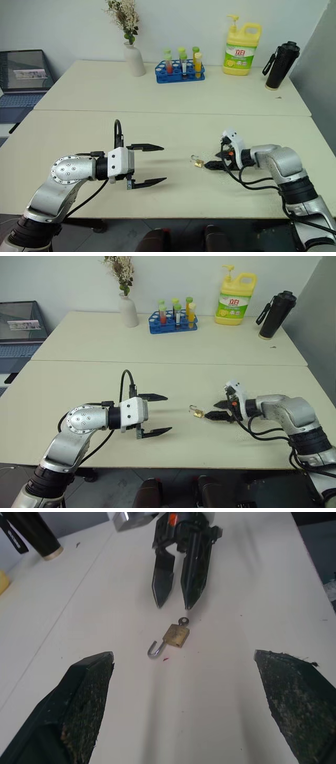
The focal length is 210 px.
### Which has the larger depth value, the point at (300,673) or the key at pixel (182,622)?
The key at pixel (182,622).

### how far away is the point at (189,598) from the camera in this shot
Approximately 20.4 cm.

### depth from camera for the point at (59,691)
Approximately 6.5 cm.

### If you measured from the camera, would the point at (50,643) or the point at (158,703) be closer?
The point at (158,703).

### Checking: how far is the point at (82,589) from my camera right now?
Approximately 38.5 cm.

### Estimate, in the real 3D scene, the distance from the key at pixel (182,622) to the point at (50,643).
Approximately 21.2 cm.

